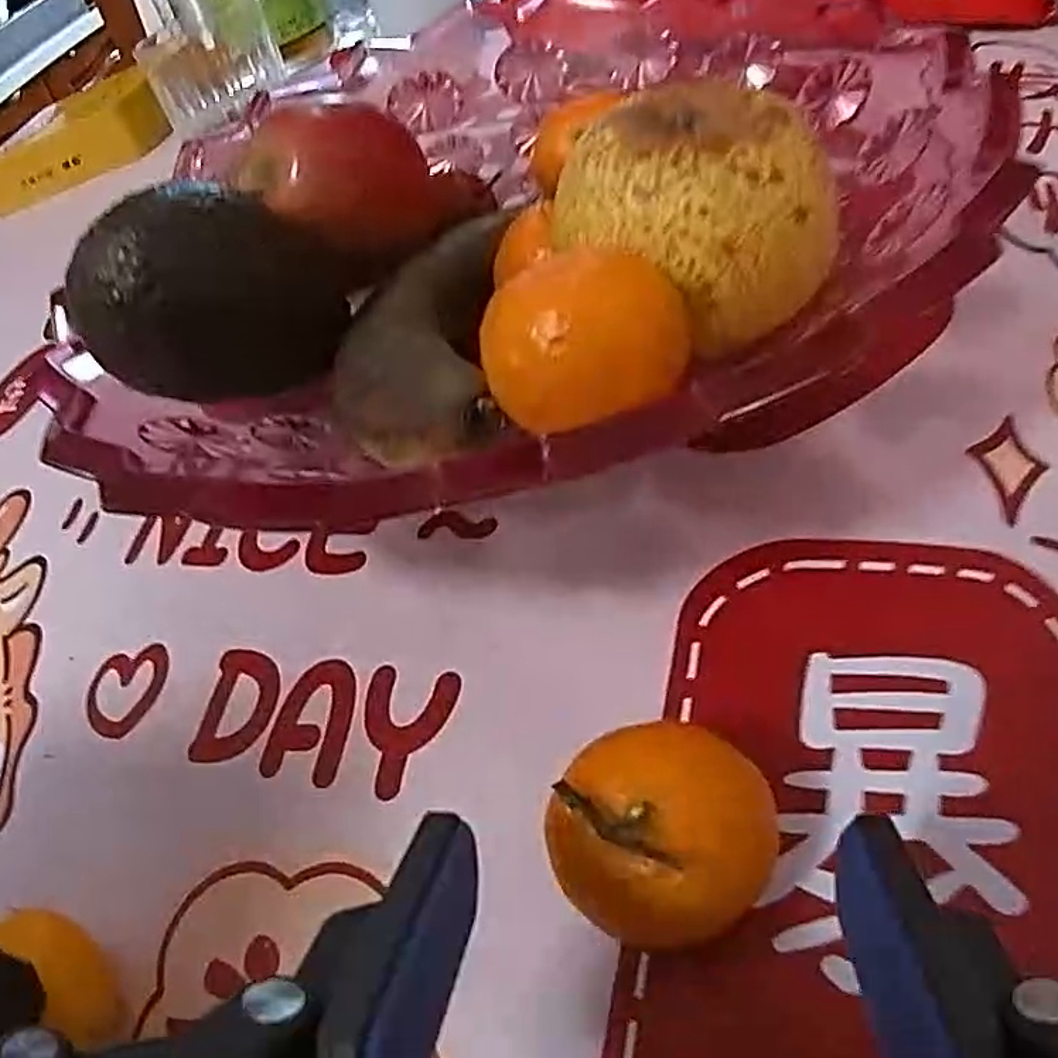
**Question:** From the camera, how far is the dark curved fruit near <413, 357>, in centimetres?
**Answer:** 18.2 cm

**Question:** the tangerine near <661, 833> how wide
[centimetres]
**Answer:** 3.9 cm

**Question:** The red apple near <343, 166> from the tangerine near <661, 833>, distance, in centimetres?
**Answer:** 19.4 cm

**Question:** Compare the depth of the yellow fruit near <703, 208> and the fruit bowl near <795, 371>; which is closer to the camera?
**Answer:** the fruit bowl

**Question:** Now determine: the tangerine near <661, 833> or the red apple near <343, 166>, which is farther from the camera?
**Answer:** the red apple

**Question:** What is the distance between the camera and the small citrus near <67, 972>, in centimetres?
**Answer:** 13.8 cm

